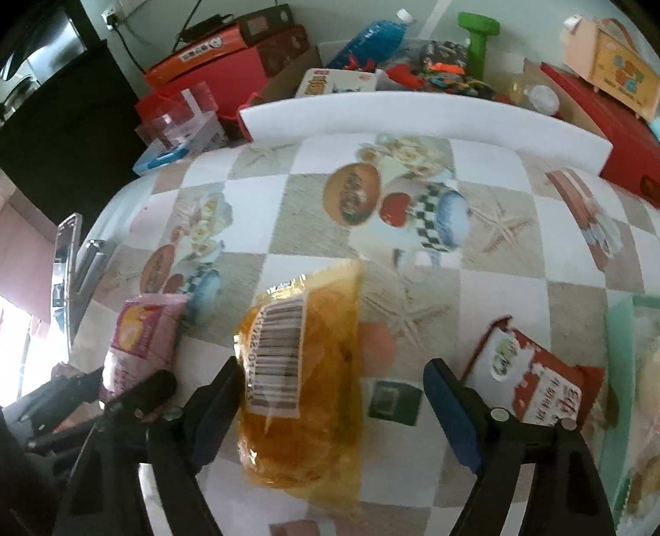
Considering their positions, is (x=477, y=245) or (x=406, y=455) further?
(x=477, y=245)

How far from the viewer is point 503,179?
6.28 inches

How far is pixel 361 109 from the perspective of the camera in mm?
217

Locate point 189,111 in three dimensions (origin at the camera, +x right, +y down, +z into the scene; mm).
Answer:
(-241, -275, 354)

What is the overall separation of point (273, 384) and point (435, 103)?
0.808ft

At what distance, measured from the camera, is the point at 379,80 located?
0.982 feet

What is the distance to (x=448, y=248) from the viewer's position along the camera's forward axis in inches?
5.89

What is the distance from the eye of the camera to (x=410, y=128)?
0.218 metres

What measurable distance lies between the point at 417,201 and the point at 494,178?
2.65 inches

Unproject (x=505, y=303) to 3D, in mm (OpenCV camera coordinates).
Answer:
(100, 19, 128)

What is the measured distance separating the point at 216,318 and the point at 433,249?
14.4 cm

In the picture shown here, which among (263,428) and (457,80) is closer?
(263,428)

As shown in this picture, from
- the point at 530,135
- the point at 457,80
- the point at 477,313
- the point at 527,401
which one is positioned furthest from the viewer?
the point at 457,80

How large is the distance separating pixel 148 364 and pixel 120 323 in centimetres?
3.6

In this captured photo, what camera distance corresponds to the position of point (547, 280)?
12.6 cm

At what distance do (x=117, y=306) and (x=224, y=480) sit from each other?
17.8 cm

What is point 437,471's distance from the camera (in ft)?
0.306

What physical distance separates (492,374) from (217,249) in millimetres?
192

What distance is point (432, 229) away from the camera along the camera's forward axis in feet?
0.514

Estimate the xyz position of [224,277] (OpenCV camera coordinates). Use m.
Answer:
(-0.073, 0.006, 0.175)

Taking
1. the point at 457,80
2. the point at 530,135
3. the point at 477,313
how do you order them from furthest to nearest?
1. the point at 457,80
2. the point at 530,135
3. the point at 477,313

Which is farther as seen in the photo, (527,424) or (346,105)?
(346,105)

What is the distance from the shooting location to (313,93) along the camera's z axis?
0.296m
